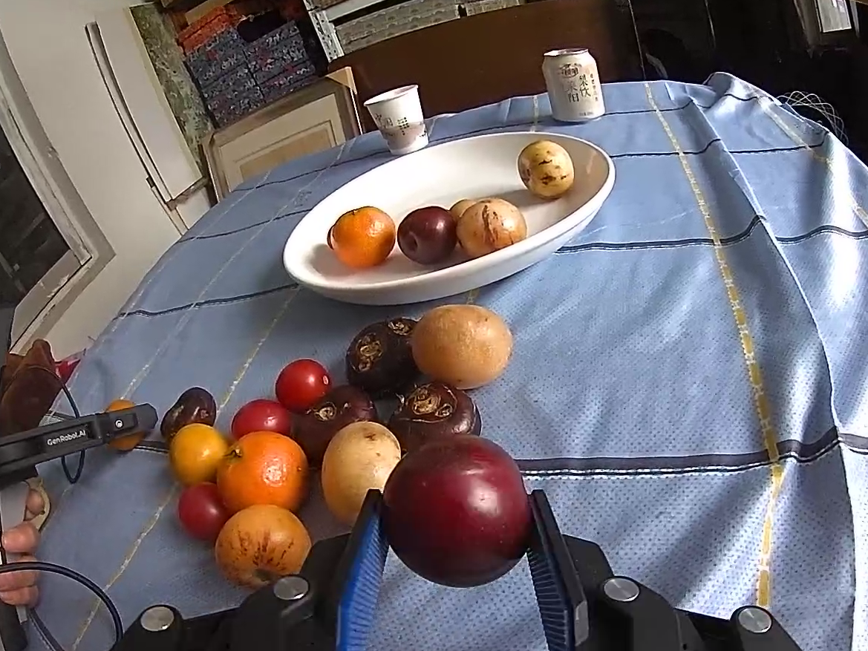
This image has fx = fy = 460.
The side of the image the drink can at [573, 84] must move toward to reach the mandarin at [364, 236] is the left.
Horizontally in the image, the drink can at [573, 84] is, relative to the paper cup at [399, 119], to the right.
the depth move for the paper cup at [399, 119] to reach the dark red plum at [457, 511], relative to the camera, is closer
Pushing the drink can at [573, 84] to the dark red plum at [457, 511] moves it, in depth from the camera, closer
